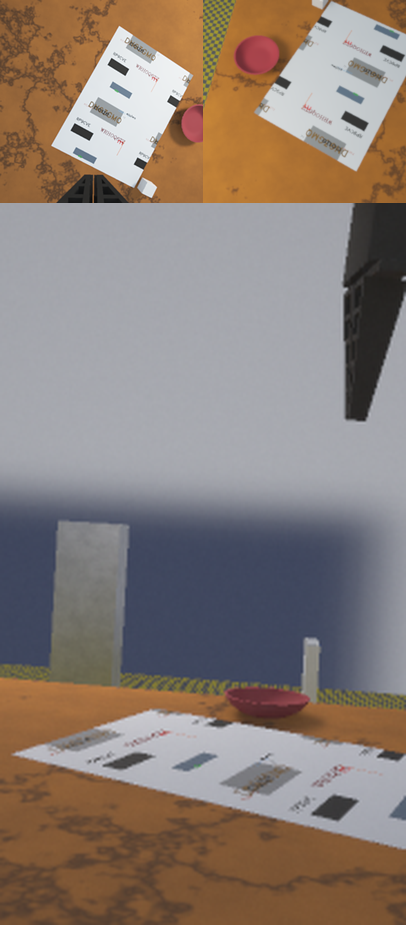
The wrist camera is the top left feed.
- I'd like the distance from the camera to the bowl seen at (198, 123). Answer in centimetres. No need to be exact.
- That's 44 centimetres.
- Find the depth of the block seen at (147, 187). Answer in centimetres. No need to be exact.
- Roughly 39 centimetres from the viewpoint.
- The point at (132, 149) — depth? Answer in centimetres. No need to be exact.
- Maybe 41 centimetres.
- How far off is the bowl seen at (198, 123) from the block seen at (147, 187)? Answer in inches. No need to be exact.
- They're about 8 inches apart.
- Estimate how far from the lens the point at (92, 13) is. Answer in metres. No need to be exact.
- 0.39 metres, roughly.
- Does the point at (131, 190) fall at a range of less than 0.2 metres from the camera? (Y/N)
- N
